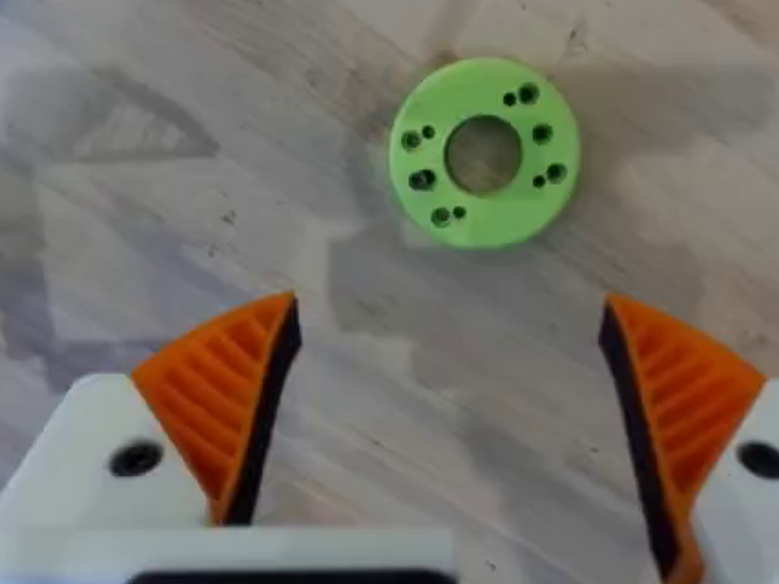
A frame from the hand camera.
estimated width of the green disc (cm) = 9
